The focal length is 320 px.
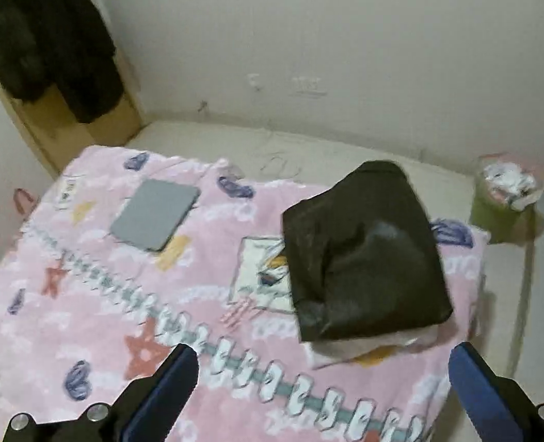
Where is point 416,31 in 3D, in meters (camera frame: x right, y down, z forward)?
(0.556, -0.812, 1.052)

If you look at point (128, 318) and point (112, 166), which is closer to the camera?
point (128, 318)

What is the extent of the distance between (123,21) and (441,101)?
2.221 m

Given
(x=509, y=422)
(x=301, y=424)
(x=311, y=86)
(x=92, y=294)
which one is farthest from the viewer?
(x=311, y=86)

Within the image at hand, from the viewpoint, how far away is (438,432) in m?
0.727

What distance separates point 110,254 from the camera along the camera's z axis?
92.4 cm

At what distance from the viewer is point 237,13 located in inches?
56.73

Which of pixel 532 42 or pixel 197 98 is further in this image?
pixel 197 98

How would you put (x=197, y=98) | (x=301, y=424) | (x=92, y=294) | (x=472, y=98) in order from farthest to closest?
(x=197, y=98)
(x=472, y=98)
(x=92, y=294)
(x=301, y=424)

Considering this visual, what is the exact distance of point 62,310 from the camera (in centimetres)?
84.0

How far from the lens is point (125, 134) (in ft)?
8.172

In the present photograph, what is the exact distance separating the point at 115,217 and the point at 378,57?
1.266 metres

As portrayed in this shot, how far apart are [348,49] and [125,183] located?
3.690 feet

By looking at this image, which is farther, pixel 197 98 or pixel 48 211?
pixel 197 98

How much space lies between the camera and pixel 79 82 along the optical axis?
169.9 centimetres

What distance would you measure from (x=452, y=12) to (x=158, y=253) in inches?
53.07

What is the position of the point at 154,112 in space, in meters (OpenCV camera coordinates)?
(-1.064, -0.970, 2.580)

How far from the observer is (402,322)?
18.25 inches

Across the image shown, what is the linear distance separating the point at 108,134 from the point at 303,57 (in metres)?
1.725

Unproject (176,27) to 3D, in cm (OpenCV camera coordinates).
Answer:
(-65.5, -125.1, 170.8)

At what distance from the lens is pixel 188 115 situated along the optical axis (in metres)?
2.348

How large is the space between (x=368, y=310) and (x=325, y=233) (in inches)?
6.98

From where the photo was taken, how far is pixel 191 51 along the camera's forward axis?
71.70 inches
